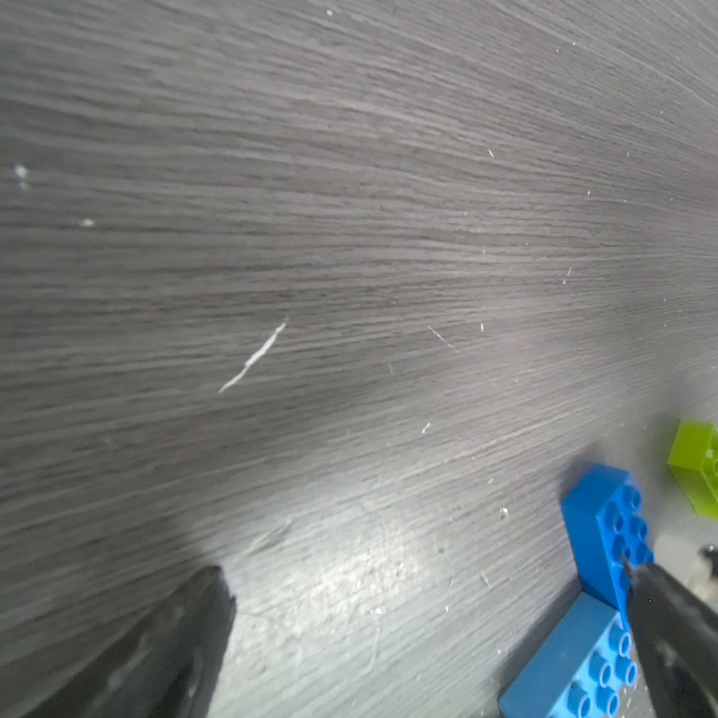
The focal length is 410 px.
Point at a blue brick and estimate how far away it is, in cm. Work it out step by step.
Position in the image: (601, 507)
Endpoints: (574, 555), (647, 536)
Span in the image = sqrt((647 - 574)^2 + (555 - 536)^2) = 75 px
Actual span: about 3.4 cm
Distance = focal length * actual span / span in the image = 410 * 3.4 / 75 = 18.6 cm
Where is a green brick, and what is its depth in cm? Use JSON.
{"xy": [708, 474], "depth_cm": 23.4}
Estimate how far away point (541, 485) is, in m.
0.178
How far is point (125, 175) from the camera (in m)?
0.091
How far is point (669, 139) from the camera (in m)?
0.243
